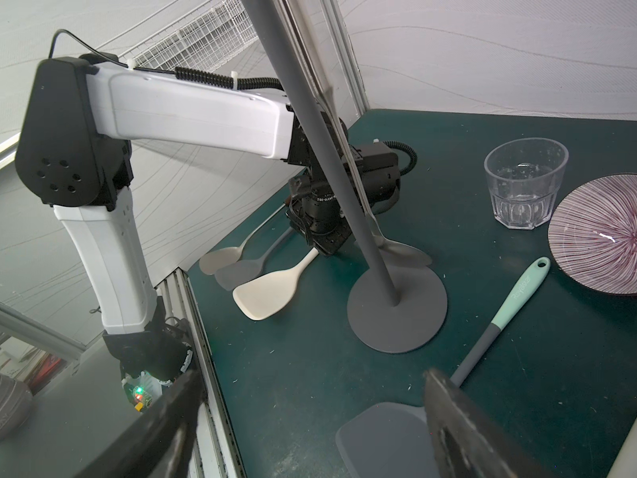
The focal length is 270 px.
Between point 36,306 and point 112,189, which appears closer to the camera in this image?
point 112,189

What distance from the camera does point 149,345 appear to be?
1.291ft

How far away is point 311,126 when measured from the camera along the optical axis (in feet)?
0.712

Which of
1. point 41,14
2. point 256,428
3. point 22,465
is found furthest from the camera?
point 22,465

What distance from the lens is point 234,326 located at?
50.1 centimetres

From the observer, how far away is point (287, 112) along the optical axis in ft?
0.907

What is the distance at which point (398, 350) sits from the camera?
351mm

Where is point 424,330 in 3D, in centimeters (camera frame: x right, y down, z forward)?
(13.5, 10.9, 35.4)

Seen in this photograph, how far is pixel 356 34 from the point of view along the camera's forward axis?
2.413 ft

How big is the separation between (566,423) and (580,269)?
152 millimetres

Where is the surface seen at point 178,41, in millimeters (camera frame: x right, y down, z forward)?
(-303, -395, 556)

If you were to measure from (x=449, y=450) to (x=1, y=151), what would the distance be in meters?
0.761

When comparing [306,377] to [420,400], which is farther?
[306,377]

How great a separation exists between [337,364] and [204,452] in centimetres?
21.3

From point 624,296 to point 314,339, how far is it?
1.179ft

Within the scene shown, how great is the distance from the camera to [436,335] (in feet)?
1.141

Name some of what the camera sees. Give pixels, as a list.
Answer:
- metal spatula (399, 248)

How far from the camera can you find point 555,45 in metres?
0.459
